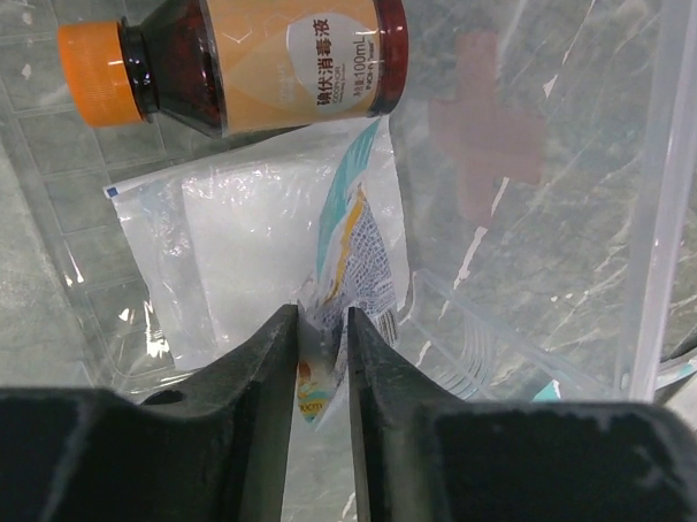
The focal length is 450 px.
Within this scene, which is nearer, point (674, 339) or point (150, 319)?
point (150, 319)

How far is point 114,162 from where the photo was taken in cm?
16.3

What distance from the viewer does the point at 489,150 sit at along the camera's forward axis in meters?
0.214

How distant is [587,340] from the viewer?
285mm

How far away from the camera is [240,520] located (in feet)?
0.252

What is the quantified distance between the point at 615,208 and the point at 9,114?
11.24 inches

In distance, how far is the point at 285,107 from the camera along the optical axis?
13.7 cm

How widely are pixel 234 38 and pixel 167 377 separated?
0.145 meters

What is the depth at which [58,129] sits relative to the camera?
15.4 centimetres

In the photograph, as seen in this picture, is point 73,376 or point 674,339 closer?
point 73,376

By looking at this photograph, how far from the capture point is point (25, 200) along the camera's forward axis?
158mm

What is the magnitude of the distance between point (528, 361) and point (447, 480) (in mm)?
264

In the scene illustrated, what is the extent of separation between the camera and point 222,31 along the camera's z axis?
123mm

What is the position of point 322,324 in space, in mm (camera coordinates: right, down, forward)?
(-8, 20, 141)

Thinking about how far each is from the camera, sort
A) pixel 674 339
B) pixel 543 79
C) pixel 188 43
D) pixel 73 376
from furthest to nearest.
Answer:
pixel 674 339, pixel 543 79, pixel 73 376, pixel 188 43

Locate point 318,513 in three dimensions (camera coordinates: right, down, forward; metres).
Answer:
(-0.018, 0.147, 0.259)

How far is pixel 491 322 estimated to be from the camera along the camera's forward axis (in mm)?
252

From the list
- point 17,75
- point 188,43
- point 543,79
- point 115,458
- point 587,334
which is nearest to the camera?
point 115,458

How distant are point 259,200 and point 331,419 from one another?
0.424 ft

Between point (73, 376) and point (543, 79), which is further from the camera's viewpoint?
point (543, 79)

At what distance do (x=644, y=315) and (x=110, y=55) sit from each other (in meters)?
0.151

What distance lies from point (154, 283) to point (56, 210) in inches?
1.73

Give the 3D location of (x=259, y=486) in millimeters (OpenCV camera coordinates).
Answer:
(-18, 47, 92)
